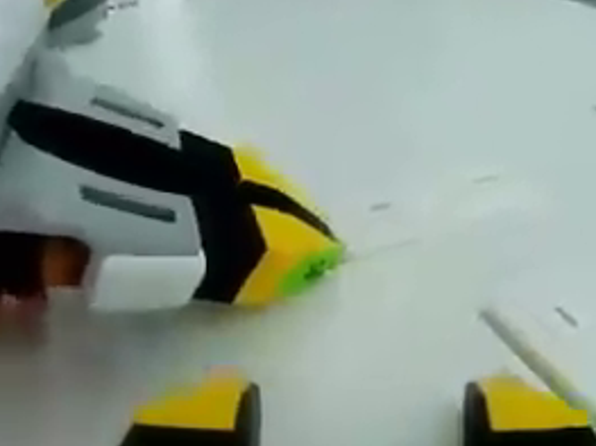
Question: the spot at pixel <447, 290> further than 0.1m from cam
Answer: Yes

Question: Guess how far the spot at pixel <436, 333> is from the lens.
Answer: The camera is 15.7cm from the spot at pixel <436, 333>.

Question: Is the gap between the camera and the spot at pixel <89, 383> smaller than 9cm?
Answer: No

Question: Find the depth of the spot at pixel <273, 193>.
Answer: Close to 17.3cm.

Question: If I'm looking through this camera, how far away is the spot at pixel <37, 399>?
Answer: Approximately 13.3cm.

